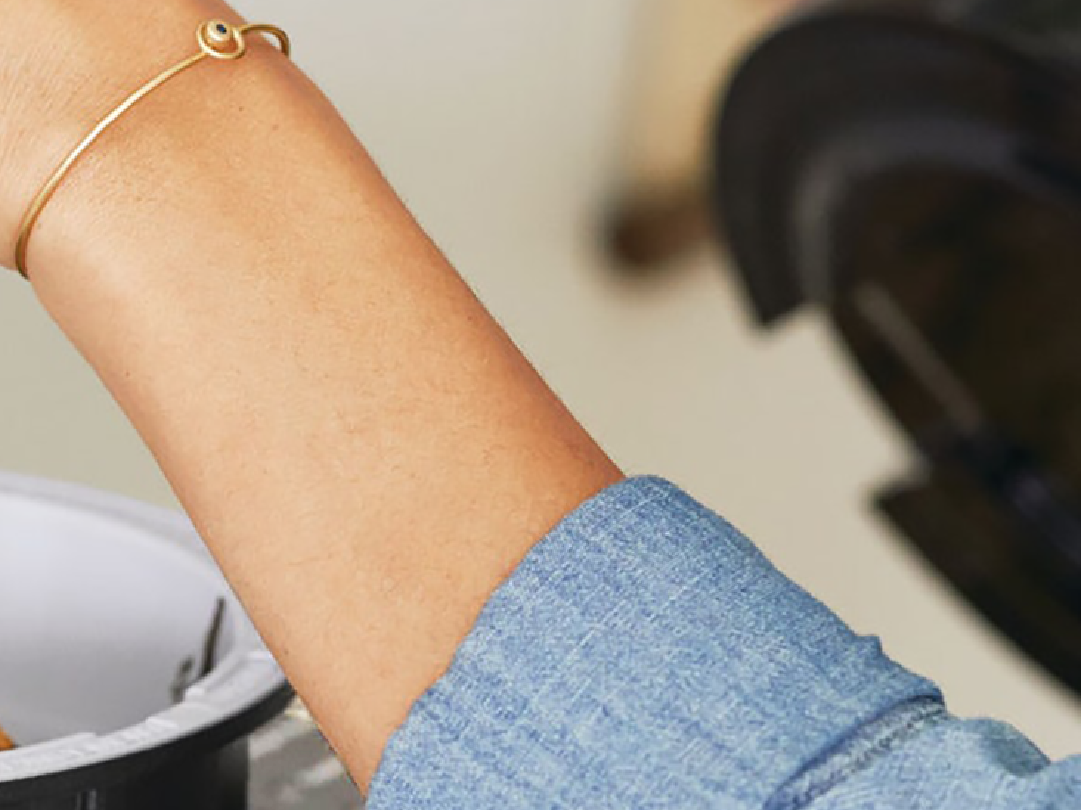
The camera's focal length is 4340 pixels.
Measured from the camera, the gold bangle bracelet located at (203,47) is 26.6 inches away.
